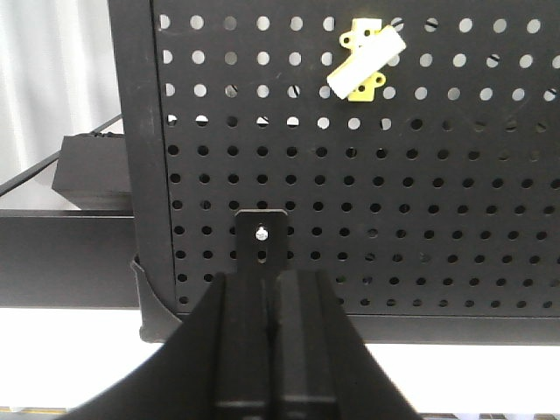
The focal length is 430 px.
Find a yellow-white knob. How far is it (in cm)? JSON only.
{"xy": [366, 59], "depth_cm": 19.6}
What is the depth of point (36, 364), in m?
0.269
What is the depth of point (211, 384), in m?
0.068
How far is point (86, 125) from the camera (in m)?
0.960
